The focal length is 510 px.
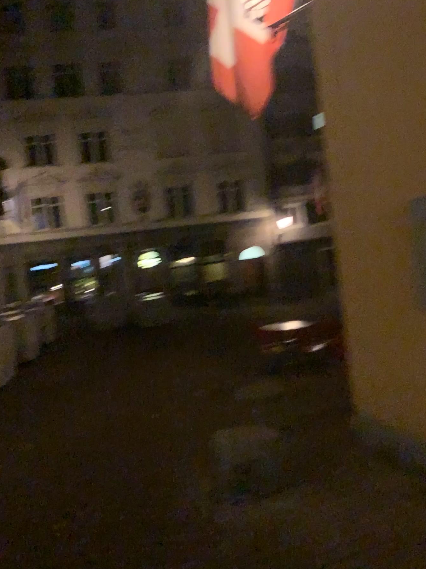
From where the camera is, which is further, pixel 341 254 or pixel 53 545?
pixel 341 254

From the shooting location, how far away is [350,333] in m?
4.00

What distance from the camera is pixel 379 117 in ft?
11.0

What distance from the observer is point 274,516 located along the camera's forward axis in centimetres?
317

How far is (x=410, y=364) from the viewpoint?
344cm

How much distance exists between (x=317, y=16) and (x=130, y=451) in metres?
3.91

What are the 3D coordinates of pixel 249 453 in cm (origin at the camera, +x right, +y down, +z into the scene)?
(26, 119, 363)

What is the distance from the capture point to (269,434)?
3.71 metres

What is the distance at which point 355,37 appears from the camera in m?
3.48

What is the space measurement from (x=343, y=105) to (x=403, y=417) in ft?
7.44

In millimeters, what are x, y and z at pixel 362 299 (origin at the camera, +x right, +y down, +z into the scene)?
(1116, 115, 3815)

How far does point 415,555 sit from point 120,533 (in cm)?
170

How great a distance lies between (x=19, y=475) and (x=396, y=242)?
3.45 meters

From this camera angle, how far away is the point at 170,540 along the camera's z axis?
119 inches

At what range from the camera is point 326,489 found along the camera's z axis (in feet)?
11.2

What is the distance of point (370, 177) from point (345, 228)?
49 centimetres

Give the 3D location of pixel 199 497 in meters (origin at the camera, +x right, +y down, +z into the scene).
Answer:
(-0.09, 1.49, 3.63)

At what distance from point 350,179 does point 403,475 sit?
2.09 m

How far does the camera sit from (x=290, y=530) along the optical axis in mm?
2980
